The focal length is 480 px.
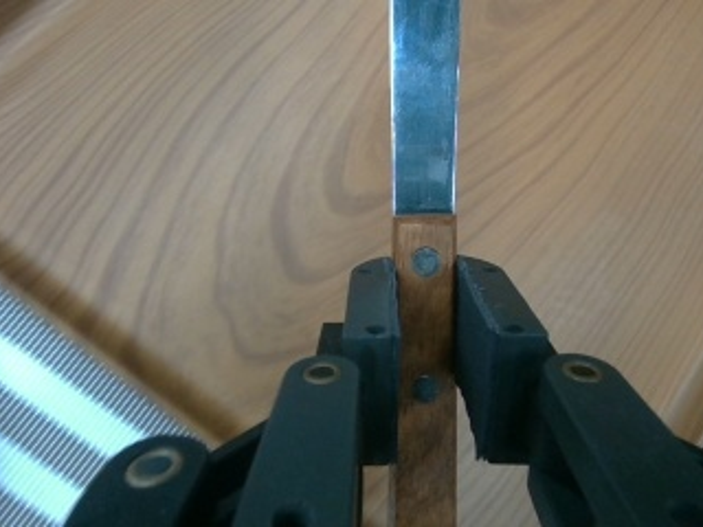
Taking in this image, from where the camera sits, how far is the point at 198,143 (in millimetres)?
157

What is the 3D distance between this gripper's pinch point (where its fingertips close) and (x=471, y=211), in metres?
0.06

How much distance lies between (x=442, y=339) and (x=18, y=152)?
0.467 ft

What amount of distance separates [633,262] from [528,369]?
12.5cm

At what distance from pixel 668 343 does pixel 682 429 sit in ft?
0.10

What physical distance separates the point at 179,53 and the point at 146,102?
0.064ft

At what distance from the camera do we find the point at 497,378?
2.72 inches

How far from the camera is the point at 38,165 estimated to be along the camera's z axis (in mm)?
153

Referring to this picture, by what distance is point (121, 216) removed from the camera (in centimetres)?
15.3

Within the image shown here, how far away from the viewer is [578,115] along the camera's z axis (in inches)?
6.67

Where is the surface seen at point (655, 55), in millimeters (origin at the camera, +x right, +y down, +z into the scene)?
(117, -80, 175)

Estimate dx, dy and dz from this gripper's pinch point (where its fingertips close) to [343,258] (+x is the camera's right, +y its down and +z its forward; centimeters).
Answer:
(-2.0, -0.9, 4.4)

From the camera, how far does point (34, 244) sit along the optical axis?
15.0 centimetres

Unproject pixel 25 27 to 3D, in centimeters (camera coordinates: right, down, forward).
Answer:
(-10.2, -7.4, 15.6)

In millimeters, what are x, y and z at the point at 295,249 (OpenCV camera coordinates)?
(-18, -5, 156)

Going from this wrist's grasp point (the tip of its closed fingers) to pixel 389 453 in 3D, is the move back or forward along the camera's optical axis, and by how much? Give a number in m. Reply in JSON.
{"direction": "back", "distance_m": 0.037}

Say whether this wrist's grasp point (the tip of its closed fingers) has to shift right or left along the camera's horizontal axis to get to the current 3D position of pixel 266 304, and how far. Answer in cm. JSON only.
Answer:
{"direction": "left", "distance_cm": 4.4}

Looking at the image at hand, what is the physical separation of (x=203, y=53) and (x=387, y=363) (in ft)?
0.44

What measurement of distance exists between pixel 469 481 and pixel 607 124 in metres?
0.14

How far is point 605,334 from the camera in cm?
16.2

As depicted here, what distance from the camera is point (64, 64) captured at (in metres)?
0.16

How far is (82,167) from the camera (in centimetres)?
15.4
